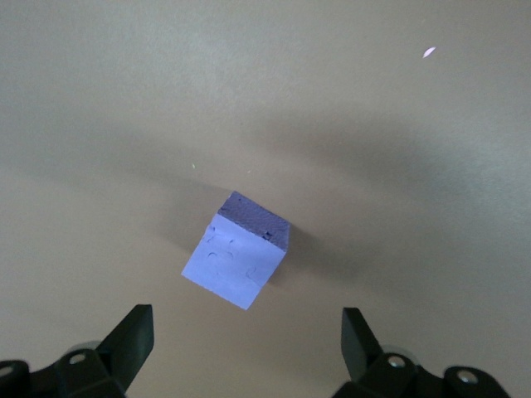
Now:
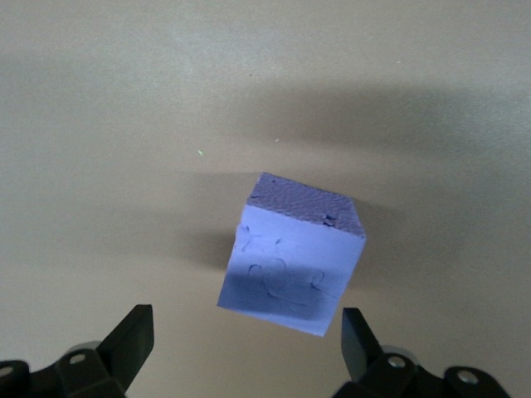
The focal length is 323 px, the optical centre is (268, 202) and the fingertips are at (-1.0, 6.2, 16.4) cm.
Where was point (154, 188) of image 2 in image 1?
[153, 182]
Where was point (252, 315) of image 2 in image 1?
[203, 286]
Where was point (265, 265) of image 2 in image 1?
[220, 255]
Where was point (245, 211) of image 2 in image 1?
[214, 217]
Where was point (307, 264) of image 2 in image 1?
[246, 260]
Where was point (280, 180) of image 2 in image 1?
[244, 199]
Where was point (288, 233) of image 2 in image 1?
[239, 237]
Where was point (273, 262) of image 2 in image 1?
[225, 253]
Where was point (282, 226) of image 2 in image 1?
[236, 232]
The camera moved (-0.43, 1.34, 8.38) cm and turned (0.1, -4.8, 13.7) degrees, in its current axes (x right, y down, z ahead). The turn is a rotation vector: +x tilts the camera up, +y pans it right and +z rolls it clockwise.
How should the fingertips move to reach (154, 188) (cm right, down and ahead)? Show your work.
In image 1: (153, 182)
Lens distortion: small
Without the rotation = (153, 182) rotated by (-0.1, 4.8, -13.7) degrees = (181, 207)
Parallax in x = 181 − 154 = 27 px
Pixels from centre = 181 − 268 = -87 px
Depth = (focal length × move right − pixels from centre × move ahead) ÷ parallax = (323 × (-0.43) − (-87) × 8.38) ÷ 27 = (-138.89 − (-729.06)) ÷ 27 = 590.17 ÷ 27 = 21.9 cm
Right of the camera = (x − centre x) × depth ÷ focal length = (154 − 268) × 21.9 ÷ 323 = -7.7 cm
Down from the camera = (y − centre y) × depth ÷ focal length = (188 − 202) × 21.9 ÷ 323 = -0.9 cm
Offset = (right, down, depth) − fingertips = (-7.7, -0.9, 21.9) − (-1.0, 6.2, 16.4) = (-6.7, -7.1, 5.5) cm
Between the fingers? no
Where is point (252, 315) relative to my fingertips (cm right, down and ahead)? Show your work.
In image 1: (203, 286)
Lens distortion: small
Without the rotation = (203, 286) rotated by (-0.1, 4.8, -13.7) degrees = (252, 295)
Parallax in y = 295 − 315 = -20 px
Pixels from centre = 295 − 202 = 93 px
Depth = (focal length × move down − pixels from centre × move ahead) ÷ parallax = (323 × 1.34 − 93 × 8.38) ÷ (-20) = (432.82 − 779.34) ÷ (-20) = -346.52 ÷ (-20) = 17.3 cm
Right of the camera = (x − centre x) × depth ÷ focal length = (252 − 268) × 17.3 ÷ 323 = -0.9 cm
Down from the camera = (y − centre y) × depth ÷ focal length = (315 − 202) × 17.3 ÷ 323 = 6.1 cm
Offset = (right, down, depth) − fingertips = (-0.9, 6.1, 17.3) − (-1.0, 6.2, 16.4) = (0.1, -0.1, 0.9) cm
Between the fingers? maybe
